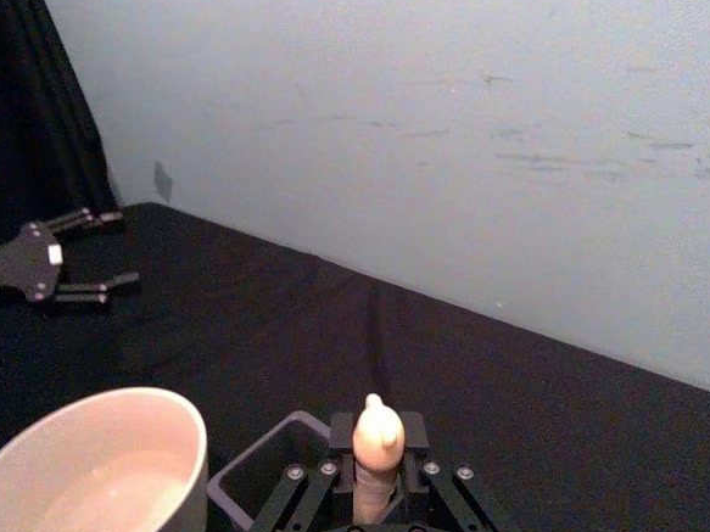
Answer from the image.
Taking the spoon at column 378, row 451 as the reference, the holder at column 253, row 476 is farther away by 6.0 centimetres.
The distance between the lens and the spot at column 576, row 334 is 41.9 centimetres.
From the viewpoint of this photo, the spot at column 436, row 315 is 47.3 centimetres away.
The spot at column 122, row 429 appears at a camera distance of 31.8 centimetres.
